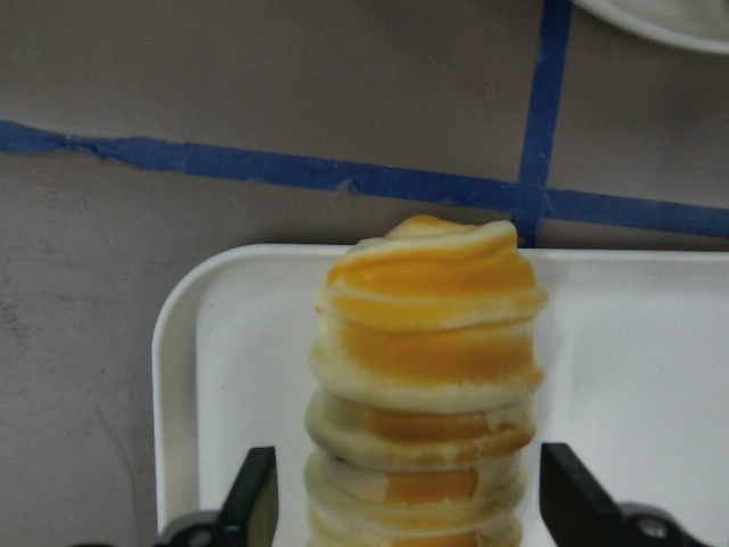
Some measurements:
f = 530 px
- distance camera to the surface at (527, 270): 14.2 centimetres
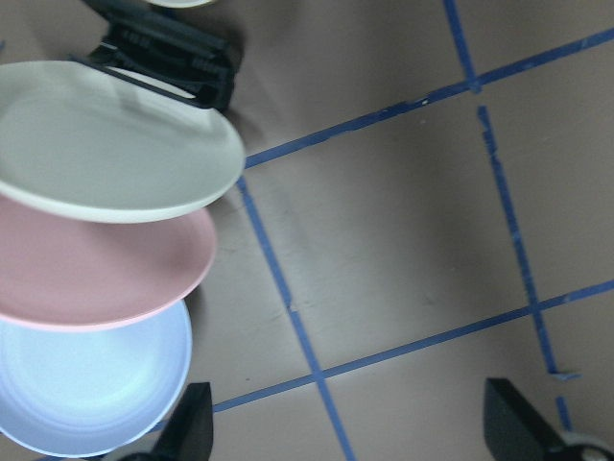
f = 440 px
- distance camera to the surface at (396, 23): 40.4 centimetres
